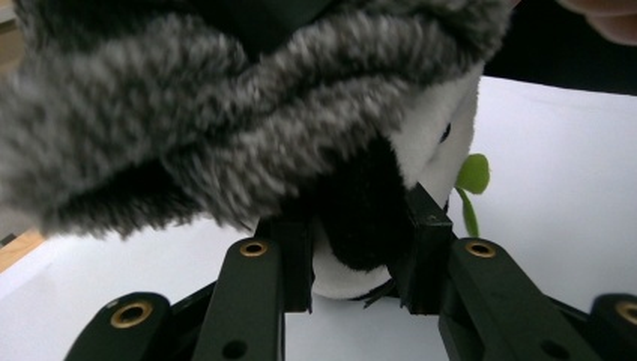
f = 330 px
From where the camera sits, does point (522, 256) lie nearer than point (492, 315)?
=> No
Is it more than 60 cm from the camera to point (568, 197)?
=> No
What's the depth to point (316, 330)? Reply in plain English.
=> 22.6 cm from the camera.
